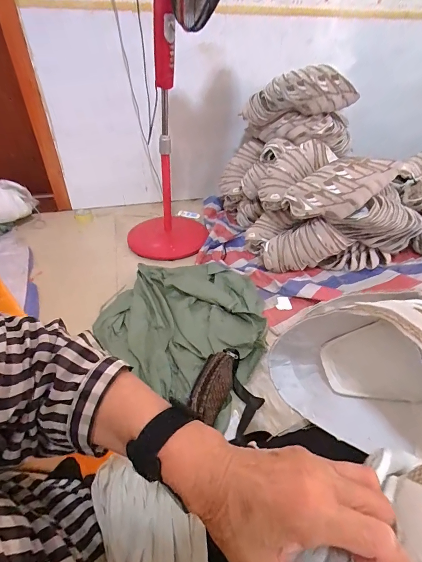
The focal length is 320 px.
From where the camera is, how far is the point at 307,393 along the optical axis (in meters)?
0.409

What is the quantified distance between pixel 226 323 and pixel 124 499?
2.642ft

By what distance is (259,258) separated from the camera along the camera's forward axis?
1497 mm

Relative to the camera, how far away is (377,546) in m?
0.170

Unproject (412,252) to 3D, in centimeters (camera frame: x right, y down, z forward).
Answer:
(95.6, -13.6, 150.0)

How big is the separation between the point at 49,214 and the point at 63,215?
8.9 cm

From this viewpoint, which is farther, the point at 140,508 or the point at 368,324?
the point at 368,324

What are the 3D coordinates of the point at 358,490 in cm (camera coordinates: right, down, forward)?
(9.3, 13.1, 19.8)

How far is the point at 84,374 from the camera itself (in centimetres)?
27.4

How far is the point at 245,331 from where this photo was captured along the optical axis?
3.424 ft

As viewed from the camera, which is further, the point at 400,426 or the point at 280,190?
the point at 280,190

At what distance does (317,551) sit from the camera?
0.234m

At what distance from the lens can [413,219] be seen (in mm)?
1347

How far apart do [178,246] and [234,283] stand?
0.514 metres

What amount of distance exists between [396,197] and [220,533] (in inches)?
65.23

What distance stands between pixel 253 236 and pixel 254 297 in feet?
1.143

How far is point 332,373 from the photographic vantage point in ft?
1.241

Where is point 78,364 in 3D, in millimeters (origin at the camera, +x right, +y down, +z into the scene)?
(-115, 73, 275)

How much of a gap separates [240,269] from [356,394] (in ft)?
3.407

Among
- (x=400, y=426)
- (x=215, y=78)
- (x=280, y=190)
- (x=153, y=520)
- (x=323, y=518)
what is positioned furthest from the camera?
(x=215, y=78)

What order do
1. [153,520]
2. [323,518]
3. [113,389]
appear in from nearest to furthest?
[323,518], [113,389], [153,520]

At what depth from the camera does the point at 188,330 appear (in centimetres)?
112.5

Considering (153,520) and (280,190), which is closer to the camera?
(153,520)
